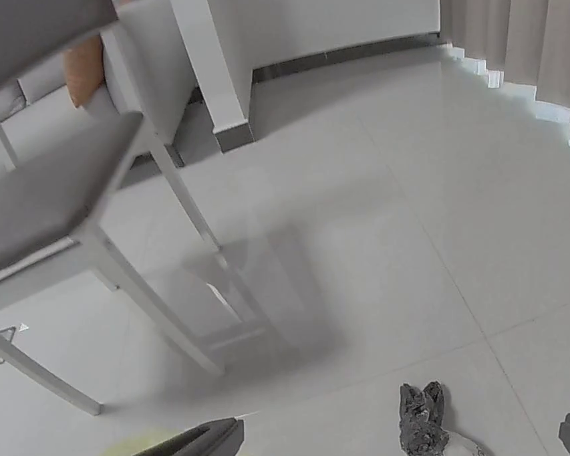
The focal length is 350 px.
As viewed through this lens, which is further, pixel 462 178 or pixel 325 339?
pixel 462 178

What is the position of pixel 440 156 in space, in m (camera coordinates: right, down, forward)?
(0.477, -0.234, 1.009)

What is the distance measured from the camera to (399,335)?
62.5 cm

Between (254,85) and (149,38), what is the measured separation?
0.895 metres

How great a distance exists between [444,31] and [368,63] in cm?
49.0

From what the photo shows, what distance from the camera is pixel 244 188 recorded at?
118.7 centimetres

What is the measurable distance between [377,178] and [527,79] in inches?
32.87

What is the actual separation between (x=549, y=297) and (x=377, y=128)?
879 millimetres

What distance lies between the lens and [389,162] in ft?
3.480

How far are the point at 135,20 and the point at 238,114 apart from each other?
50.1 centimetres

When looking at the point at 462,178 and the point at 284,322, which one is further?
the point at 462,178

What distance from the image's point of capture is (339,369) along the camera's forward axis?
62.1 cm

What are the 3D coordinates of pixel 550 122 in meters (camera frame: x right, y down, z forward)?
(0.946, -0.420, 0.997)

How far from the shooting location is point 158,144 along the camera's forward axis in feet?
2.518

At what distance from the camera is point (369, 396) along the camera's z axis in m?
0.561

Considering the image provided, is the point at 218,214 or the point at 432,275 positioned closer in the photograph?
the point at 432,275

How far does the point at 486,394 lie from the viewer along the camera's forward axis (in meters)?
0.480

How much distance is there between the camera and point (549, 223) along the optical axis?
2.242ft

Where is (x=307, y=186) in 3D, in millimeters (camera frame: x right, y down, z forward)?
(68, -127, 1083)

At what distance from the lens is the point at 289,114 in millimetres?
1534

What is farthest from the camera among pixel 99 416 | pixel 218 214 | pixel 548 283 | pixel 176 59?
pixel 176 59

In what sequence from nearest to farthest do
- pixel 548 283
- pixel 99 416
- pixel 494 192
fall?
1. pixel 548 283
2. pixel 99 416
3. pixel 494 192

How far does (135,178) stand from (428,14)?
1749 mm
